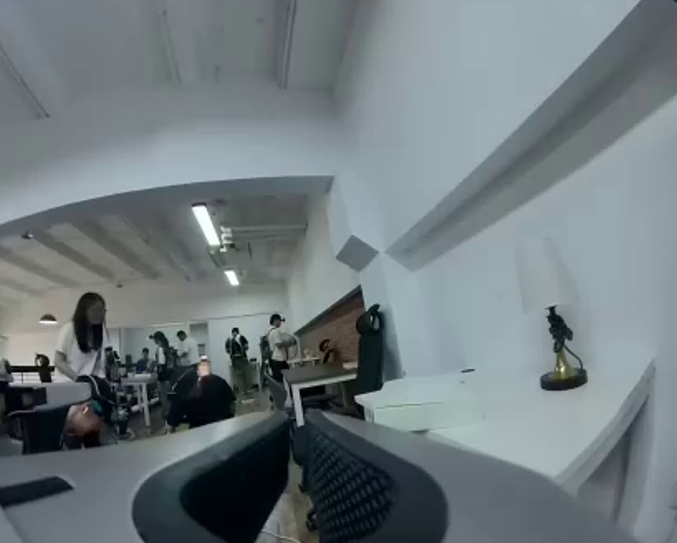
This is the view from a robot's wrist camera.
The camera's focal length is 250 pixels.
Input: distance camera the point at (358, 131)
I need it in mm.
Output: 1693
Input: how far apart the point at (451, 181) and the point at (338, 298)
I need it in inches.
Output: 73.4
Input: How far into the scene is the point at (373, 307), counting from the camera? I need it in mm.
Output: 1449
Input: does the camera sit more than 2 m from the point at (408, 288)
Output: no
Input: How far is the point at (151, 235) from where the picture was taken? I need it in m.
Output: 3.954
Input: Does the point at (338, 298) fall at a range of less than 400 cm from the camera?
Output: yes
